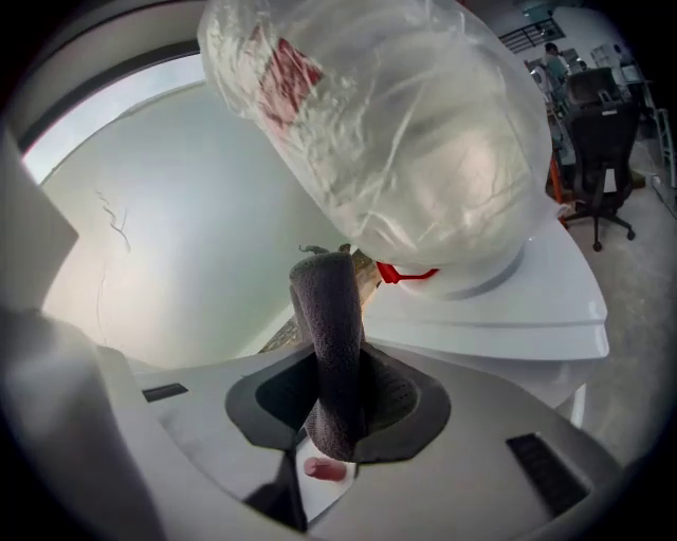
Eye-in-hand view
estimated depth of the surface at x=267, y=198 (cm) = 58.5
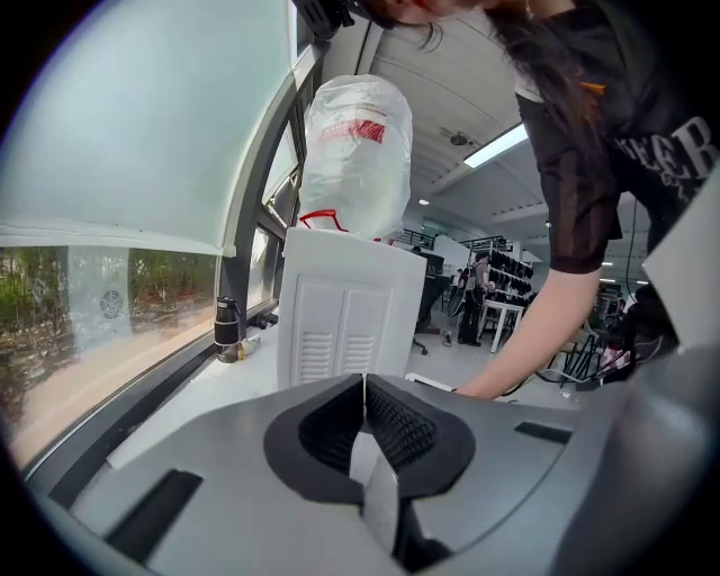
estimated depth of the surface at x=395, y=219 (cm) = 38.0
